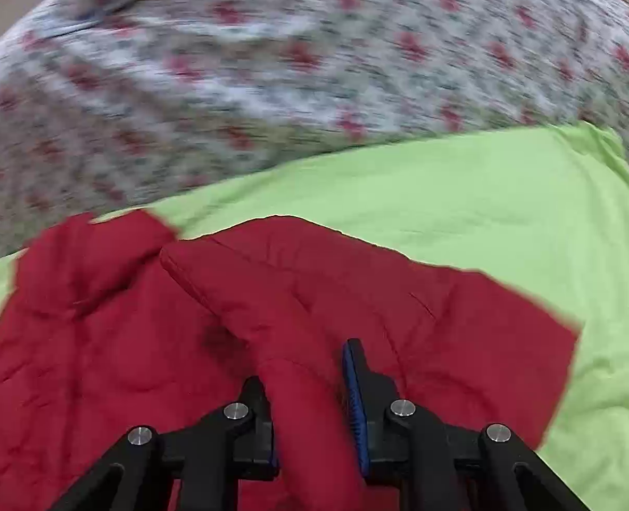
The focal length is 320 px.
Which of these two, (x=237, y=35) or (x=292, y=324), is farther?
(x=237, y=35)

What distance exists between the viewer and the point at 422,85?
1.188ft

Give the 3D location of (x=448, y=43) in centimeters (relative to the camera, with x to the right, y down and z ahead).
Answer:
(18.0, -28.9, 33.6)

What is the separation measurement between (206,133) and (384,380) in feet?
1.25

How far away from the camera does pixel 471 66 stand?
348 millimetres

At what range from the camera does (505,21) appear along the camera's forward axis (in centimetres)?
31.4

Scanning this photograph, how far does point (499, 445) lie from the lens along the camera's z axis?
0.06m

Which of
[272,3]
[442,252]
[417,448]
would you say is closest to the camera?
[417,448]

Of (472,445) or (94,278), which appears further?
(94,278)

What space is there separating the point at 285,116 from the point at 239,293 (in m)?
0.31

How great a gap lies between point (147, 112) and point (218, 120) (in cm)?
9.7

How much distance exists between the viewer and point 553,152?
10.75 inches

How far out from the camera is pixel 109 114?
326mm

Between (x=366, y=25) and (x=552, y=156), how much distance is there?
274mm

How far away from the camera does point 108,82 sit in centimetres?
29.8

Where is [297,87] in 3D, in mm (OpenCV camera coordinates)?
(-21, -205, 353)

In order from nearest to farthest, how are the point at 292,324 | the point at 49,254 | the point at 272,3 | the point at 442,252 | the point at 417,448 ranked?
the point at 417,448, the point at 292,324, the point at 442,252, the point at 49,254, the point at 272,3

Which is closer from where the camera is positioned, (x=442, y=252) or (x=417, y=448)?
(x=417, y=448)

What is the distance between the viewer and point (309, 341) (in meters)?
0.11

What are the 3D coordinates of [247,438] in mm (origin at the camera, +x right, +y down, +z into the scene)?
(-17, 46, 71)

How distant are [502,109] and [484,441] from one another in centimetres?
45.5

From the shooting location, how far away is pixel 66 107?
11.80 inches

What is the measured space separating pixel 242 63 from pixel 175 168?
0.17 m
